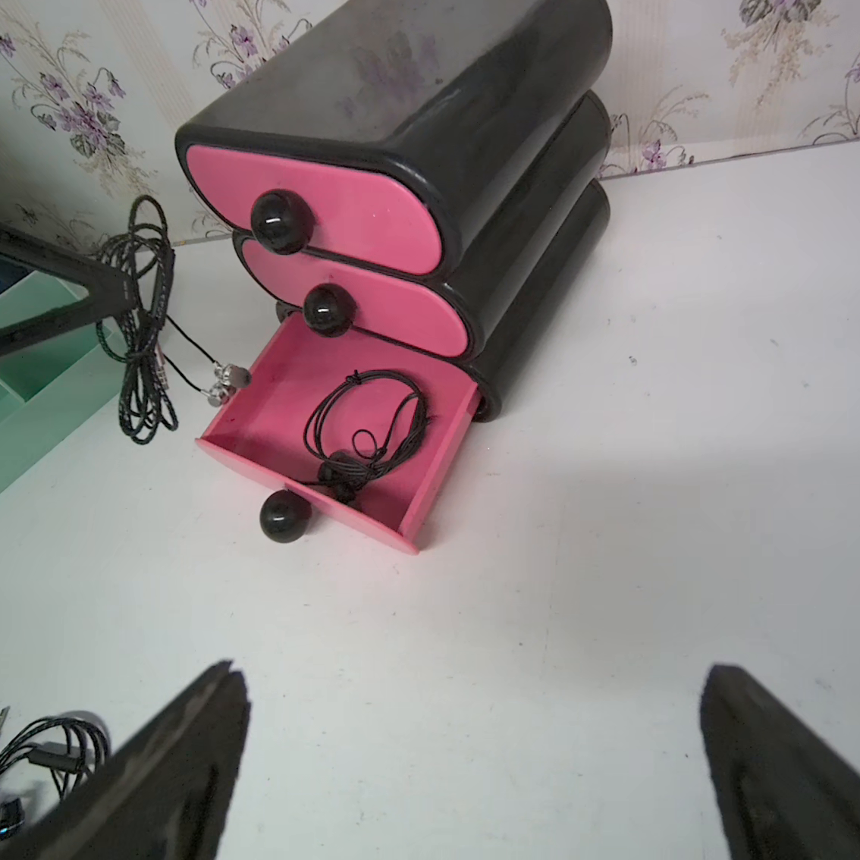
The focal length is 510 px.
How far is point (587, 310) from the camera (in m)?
0.396
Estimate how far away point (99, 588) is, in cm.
34.1
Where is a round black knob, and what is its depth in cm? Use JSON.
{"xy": [284, 220], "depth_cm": 25.6}
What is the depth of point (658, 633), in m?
0.258
